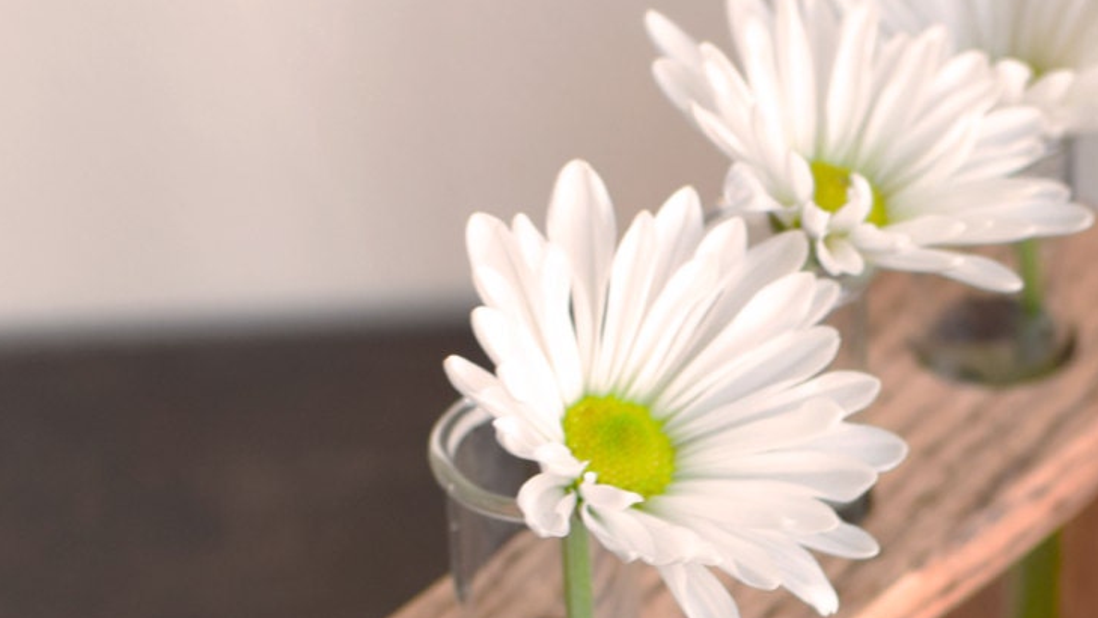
### From end to end, how long is the white daisy @ 672,395? Use m. Round it.
0.06m

